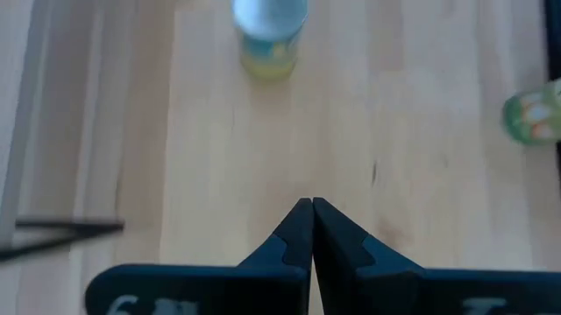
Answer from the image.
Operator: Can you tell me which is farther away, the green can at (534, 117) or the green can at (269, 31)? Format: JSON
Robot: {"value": "green can at (534, 117)"}
